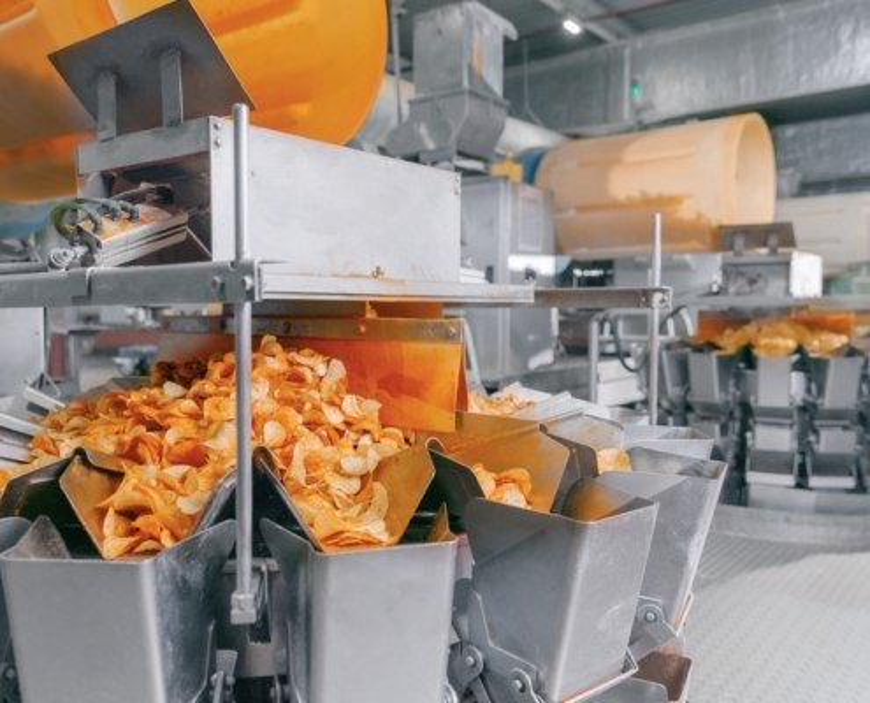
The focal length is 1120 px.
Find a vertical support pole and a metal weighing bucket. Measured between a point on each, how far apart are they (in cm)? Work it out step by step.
Vertical support pole: at (241, 396), depth: about 152.2 cm
Metal weighing bucket: at (670, 536), depth: about 189.5 cm
Difference in the image plane: about 70.8 cm
Depth difference = 189.5 - 152.2 = 37.3 cm
Total distance = sqrt(difference in the image plane^2 + depth difference^2) = sqrt(70.8^2 + 37.3^2) = 80.0 cm
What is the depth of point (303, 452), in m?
1.782
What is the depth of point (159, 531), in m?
1.606
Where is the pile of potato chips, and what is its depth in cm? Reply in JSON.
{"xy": [203, 445], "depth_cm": 175.6}
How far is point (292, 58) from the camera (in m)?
1.996
